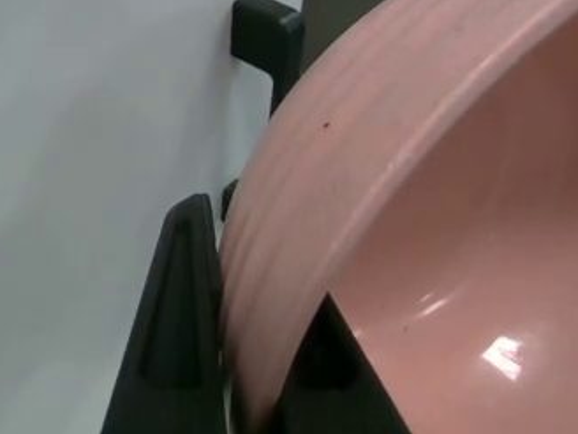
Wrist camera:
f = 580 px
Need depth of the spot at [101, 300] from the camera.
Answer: Close to 8.1 in.
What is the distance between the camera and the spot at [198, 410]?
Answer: About 2.7 in.
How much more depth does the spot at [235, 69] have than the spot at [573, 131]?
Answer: 2.4 in.
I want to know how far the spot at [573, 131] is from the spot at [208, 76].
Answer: approx 4.3 in
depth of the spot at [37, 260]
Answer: It's about 6.5 in away.
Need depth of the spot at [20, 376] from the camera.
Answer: The camera is 7.2 in from the spot at [20, 376].
